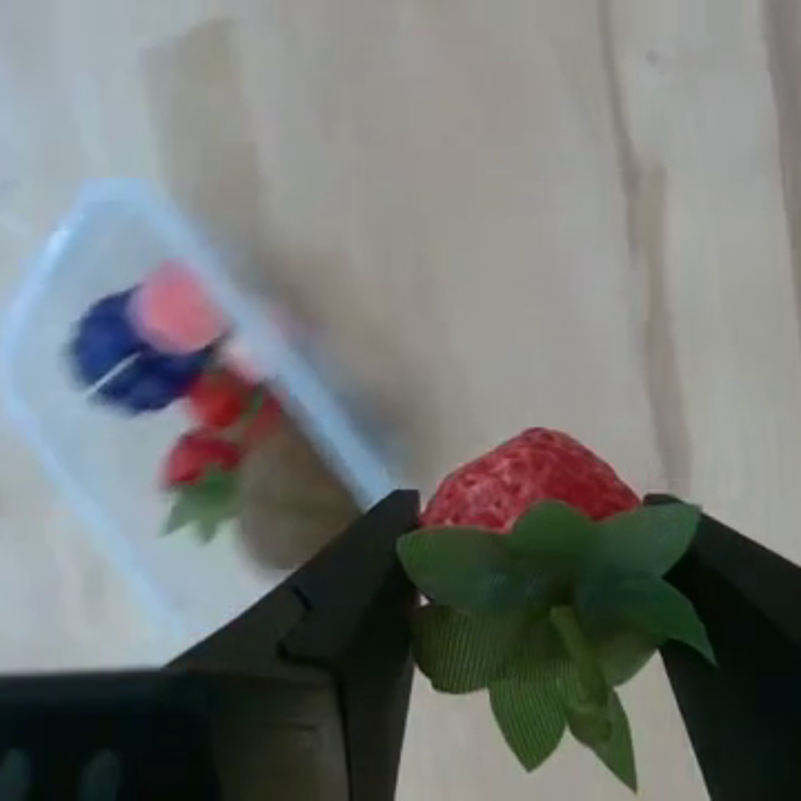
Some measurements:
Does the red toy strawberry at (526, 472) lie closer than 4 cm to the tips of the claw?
yes
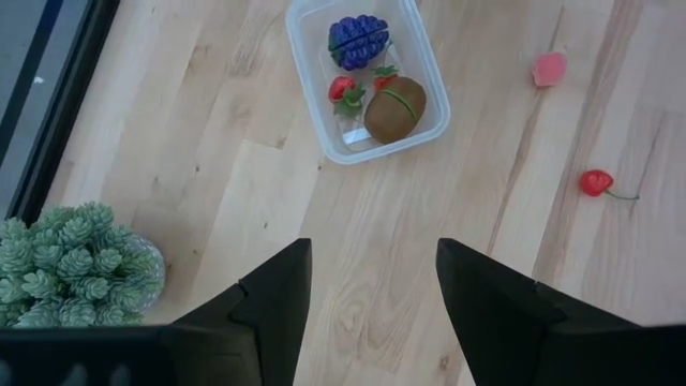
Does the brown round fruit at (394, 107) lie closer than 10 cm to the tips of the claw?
no
